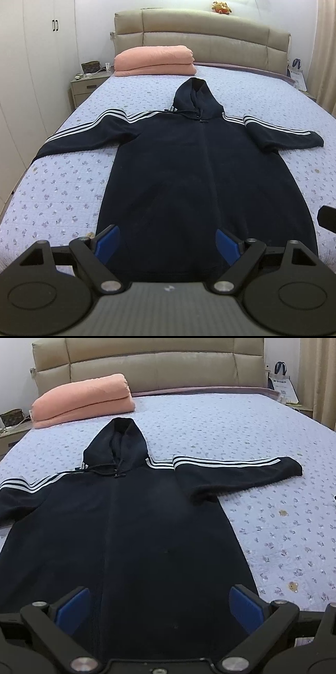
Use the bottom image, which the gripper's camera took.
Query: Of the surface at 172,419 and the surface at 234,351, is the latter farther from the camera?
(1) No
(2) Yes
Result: 2
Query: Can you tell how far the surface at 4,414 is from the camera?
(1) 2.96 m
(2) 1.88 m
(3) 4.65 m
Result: 2
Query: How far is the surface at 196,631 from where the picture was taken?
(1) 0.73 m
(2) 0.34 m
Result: 2
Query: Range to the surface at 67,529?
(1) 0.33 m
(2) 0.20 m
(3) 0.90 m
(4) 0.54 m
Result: 4
